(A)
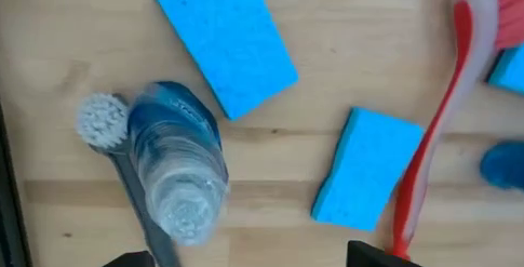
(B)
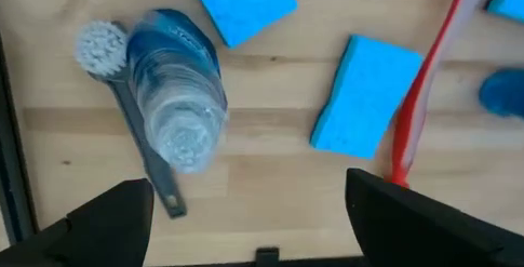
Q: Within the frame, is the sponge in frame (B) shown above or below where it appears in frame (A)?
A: above
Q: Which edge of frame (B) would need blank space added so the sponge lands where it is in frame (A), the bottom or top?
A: top
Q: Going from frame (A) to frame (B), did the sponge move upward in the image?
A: yes
